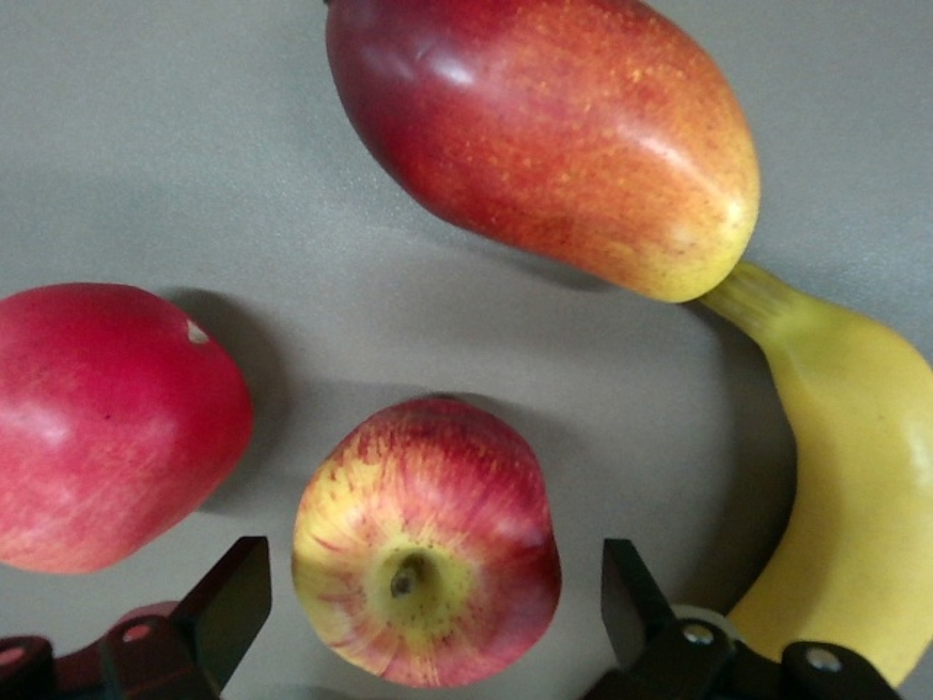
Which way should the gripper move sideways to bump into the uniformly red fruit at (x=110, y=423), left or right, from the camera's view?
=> Left
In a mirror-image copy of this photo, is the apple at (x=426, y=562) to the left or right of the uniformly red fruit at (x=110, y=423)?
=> Left
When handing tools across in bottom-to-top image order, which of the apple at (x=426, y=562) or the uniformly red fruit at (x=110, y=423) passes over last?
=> The uniformly red fruit
